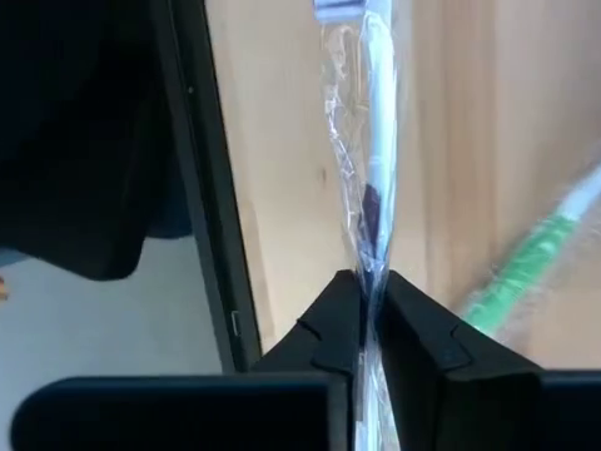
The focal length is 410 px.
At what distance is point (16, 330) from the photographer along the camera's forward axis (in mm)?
1303

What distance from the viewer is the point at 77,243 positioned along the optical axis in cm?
43.7

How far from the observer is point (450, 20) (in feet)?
0.405

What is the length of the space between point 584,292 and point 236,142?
5.40 inches

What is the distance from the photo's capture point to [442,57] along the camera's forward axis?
127 millimetres

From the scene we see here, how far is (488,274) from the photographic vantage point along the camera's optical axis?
0.468 feet

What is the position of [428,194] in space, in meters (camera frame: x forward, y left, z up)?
(0.140, -0.045, 0.011)

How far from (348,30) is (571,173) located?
87mm

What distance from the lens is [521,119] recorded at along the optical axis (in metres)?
0.126

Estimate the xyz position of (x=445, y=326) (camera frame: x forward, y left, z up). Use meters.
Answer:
(0.072, -0.026, -0.018)

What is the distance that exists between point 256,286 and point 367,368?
81mm

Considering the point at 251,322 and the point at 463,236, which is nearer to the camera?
the point at 463,236

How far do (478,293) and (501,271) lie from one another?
0.012 m

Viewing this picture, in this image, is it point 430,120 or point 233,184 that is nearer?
point 430,120

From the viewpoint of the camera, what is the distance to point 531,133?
127 millimetres

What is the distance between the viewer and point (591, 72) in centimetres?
11.8

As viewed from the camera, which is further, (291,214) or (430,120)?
(291,214)
